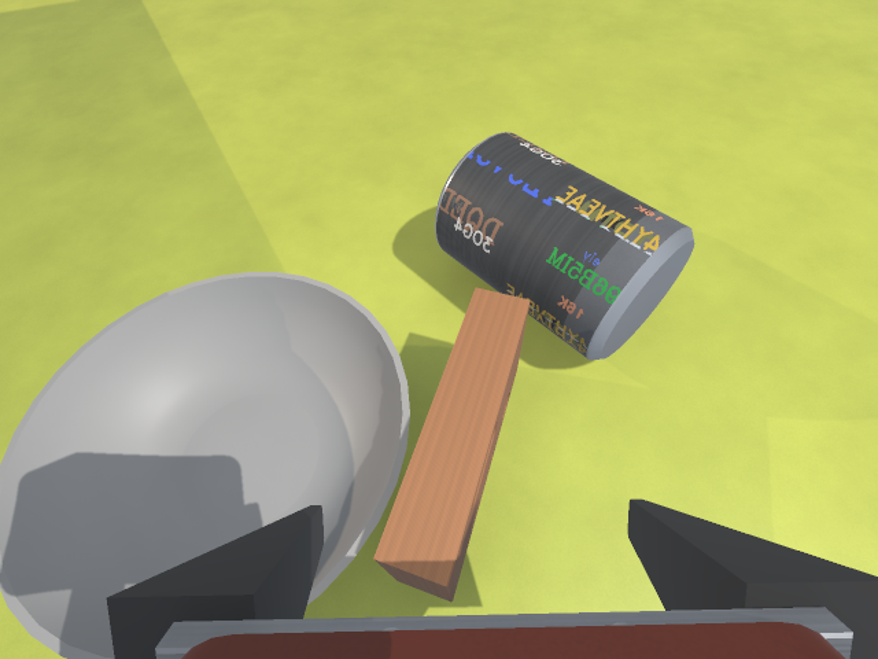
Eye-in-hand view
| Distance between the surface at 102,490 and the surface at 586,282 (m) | 0.225 m |
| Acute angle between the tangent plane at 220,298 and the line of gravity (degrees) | 26 degrees |
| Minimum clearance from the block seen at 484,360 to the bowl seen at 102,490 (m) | 0.005 m |
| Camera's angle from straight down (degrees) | 34 degrees |
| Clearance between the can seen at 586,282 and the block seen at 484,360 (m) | 0.015 m |
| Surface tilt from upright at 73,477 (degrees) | 40 degrees |
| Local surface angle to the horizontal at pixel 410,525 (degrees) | 0 degrees |
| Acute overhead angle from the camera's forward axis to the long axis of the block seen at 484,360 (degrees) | 23 degrees |
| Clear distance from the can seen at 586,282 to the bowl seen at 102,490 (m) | 0.061 m |
